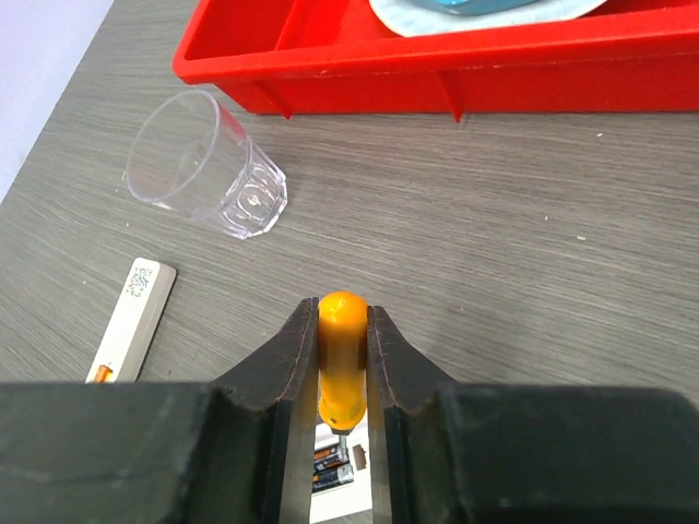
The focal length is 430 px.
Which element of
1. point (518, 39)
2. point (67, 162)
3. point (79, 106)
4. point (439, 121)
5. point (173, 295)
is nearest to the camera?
point (518, 39)

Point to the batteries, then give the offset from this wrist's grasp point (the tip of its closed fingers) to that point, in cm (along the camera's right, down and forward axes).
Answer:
(333, 462), offset (-0.7, 9.1, 8.1)

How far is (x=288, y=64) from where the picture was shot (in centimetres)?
26.5

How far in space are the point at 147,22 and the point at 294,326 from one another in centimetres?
59.2

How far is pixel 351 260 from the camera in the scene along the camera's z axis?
0.292 metres

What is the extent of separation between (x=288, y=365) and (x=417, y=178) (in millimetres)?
221

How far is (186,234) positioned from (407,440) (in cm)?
36.6

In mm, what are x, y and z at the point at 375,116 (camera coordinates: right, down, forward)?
(18, -110, 323)

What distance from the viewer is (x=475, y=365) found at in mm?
234

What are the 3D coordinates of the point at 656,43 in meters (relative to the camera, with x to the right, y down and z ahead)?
(0.124, -0.089, 0.172)

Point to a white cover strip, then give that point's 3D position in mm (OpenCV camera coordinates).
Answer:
(132, 311), at (-177, 41, 344)

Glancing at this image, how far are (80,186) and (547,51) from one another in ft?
1.642

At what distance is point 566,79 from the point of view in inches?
8.60

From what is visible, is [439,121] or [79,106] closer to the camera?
[439,121]

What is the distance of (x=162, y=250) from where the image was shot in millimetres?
385

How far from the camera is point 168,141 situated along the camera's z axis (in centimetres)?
30.9

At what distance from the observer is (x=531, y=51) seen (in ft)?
0.641

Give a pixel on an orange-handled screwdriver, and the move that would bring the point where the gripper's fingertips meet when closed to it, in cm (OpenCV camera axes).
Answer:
(341, 355), offset (0.0, 1.0, -2.2)

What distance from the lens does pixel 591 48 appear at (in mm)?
184

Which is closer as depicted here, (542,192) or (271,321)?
(542,192)
